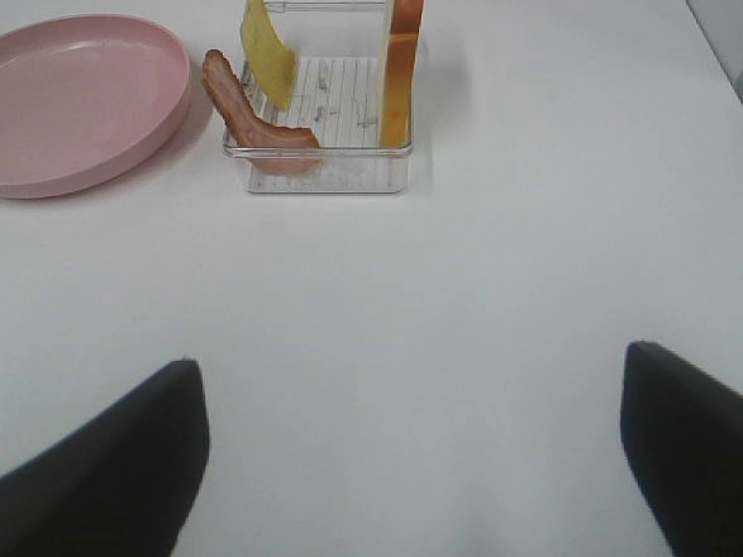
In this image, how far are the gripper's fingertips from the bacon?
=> 0.365 m
